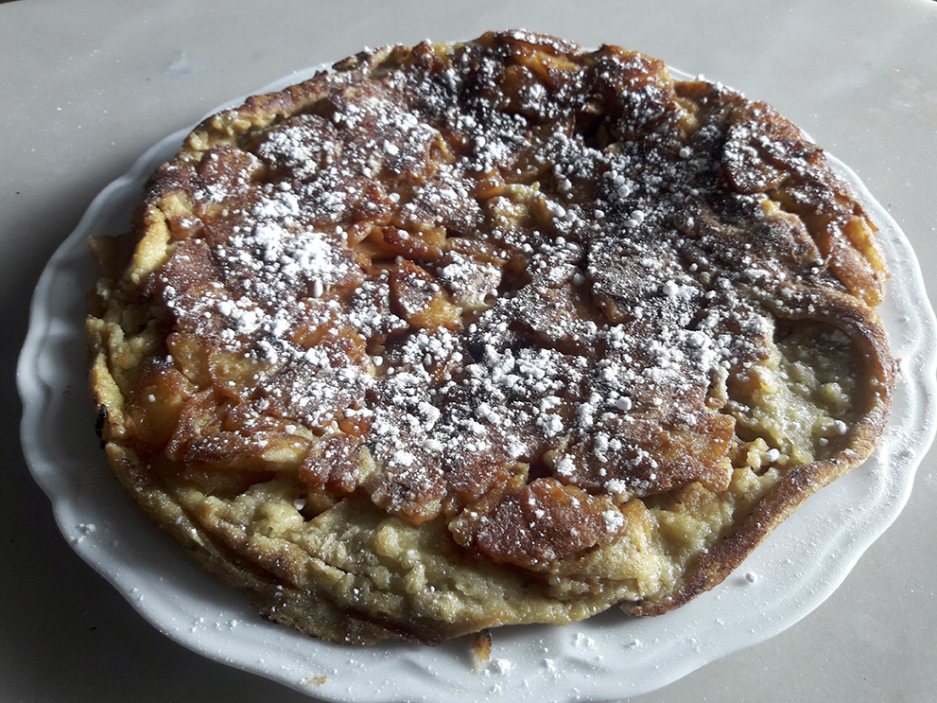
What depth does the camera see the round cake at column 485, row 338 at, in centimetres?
34.9
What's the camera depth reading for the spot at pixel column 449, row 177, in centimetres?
38.7
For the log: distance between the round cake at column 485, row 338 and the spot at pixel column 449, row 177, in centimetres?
7.0
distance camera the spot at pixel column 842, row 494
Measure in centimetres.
33.4
